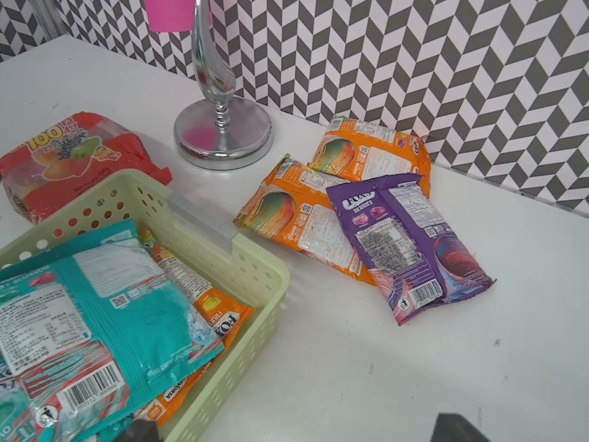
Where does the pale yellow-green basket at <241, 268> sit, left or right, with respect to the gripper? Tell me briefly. My answer: left.
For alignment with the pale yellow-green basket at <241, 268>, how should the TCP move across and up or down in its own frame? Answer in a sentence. To center the pale yellow-green basket at <241, 268> on the tool axis, the gripper moves 1.1 in left and 2.6 in down.
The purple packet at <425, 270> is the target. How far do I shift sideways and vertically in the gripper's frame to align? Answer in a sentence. To line the gripper up with the purple packet at <425, 270> in its own frame, it should move 6.2 in right and 3.4 in down.
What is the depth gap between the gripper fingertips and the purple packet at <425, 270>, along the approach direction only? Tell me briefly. 8.8 in ahead.
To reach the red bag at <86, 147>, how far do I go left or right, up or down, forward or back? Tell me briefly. About 9.2 in left, 0.3 in up and 13.5 in forward.
